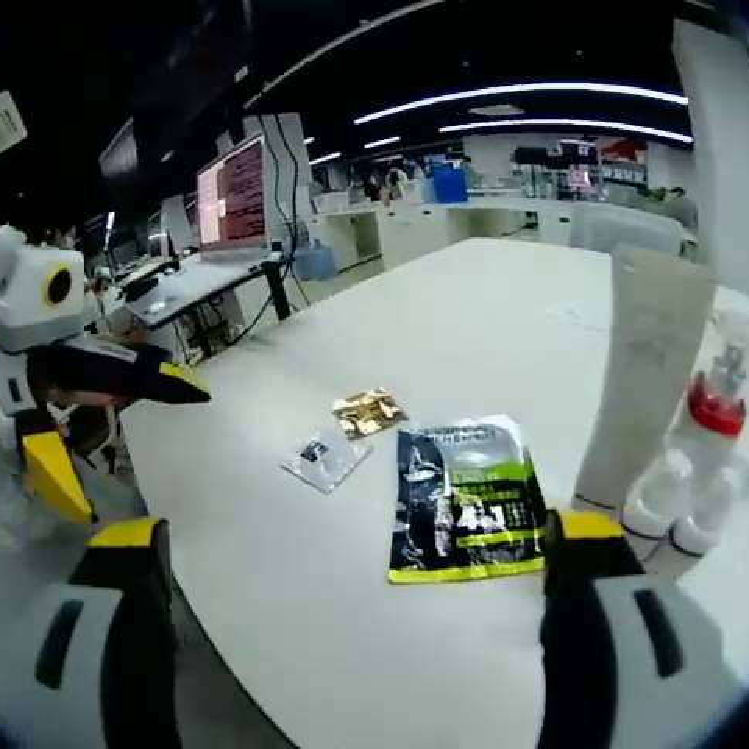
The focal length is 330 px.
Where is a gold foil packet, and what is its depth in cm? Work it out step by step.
Position in the image: (367, 412)
Edges: (339, 422), (395, 403)
Span in pixels = √((395 − 339)² + (422 − 403)²) = 59 px
Physical span ≈ 6.3 cm
Depth = focal length × physical span / span in pixels = 330 × 6.3 / 59 = 35.2 cm
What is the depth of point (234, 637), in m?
0.155
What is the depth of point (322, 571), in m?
0.198
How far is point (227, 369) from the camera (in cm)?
50.3
